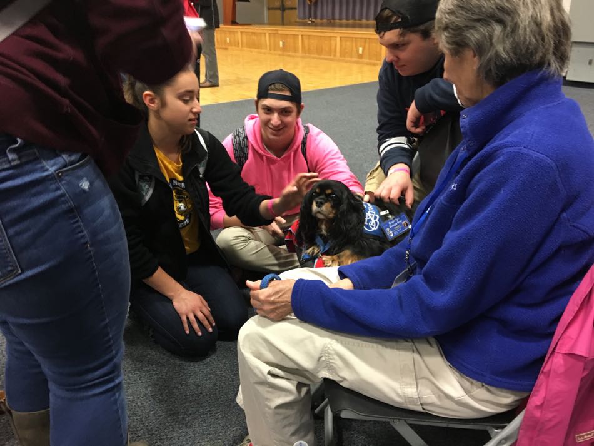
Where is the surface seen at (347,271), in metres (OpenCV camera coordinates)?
(0.14, 0.13, 1.34)

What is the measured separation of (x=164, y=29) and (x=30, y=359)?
30.3 inches

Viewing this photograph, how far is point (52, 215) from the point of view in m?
0.78

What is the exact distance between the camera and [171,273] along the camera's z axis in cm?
198

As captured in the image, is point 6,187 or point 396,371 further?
point 396,371

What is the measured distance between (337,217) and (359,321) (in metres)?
0.95

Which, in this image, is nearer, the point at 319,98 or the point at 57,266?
the point at 57,266

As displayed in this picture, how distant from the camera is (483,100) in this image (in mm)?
958

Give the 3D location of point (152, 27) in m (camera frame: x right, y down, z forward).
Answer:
(-0.23, -0.31, 0.79)

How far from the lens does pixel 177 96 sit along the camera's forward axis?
172cm

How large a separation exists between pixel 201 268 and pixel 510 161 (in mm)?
1516

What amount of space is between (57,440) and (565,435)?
3.21 ft

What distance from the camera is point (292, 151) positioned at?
2.43m

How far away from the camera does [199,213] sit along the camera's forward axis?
6.42ft

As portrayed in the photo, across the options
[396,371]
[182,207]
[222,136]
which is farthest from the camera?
[222,136]

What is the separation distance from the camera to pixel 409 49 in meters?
1.83

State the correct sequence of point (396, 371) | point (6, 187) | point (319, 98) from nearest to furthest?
point (6, 187) → point (396, 371) → point (319, 98)

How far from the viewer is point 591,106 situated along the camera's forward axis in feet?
18.0

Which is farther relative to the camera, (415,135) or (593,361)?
(415,135)

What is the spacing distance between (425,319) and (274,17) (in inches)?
609

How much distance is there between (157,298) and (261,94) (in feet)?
3.38

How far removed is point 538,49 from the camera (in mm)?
909

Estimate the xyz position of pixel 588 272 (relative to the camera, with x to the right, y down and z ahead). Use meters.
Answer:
(0.51, 0.09, 0.87)
